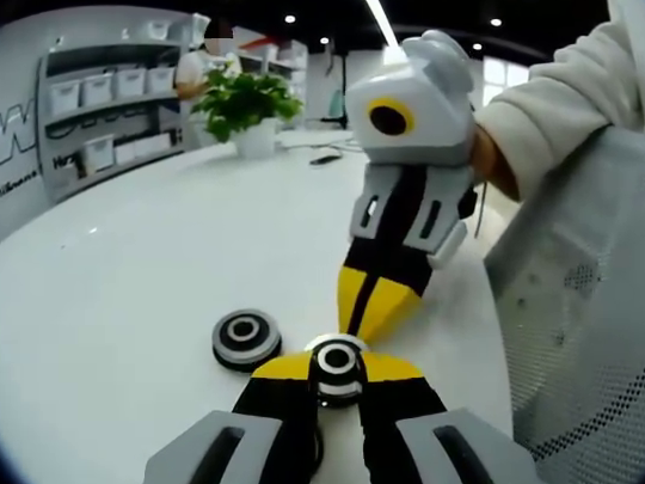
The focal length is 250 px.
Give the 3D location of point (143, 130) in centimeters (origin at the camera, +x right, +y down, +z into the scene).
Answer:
(-195.0, -117.5, 205.0)

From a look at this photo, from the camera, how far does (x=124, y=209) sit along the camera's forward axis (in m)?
0.397

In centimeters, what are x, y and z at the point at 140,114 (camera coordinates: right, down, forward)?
(-195.9, -133.0, 192.5)

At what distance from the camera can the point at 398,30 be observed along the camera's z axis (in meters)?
3.414

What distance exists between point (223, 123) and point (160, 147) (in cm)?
199.8

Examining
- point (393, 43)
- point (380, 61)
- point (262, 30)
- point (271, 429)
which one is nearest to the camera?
point (271, 429)

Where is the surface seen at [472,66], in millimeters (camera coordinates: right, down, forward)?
(3046, -3608, 3601)

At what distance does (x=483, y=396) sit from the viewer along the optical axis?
10.6 cm

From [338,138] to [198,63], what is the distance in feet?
3.613

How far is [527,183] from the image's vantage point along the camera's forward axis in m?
0.175

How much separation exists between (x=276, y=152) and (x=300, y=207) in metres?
0.561

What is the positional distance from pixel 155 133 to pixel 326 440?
3.086 meters

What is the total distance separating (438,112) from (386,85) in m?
0.029

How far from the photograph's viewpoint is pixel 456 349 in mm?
141

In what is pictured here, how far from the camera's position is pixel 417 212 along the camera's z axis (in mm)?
168

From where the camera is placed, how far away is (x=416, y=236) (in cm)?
14.1

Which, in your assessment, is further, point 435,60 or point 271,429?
point 435,60

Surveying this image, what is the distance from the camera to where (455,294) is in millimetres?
191

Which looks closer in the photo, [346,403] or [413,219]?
[346,403]

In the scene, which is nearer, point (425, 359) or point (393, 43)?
point (425, 359)

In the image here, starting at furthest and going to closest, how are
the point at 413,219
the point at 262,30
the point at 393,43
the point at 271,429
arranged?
the point at 393,43, the point at 262,30, the point at 413,219, the point at 271,429

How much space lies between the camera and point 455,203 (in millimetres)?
133

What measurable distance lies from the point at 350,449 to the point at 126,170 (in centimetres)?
266.3
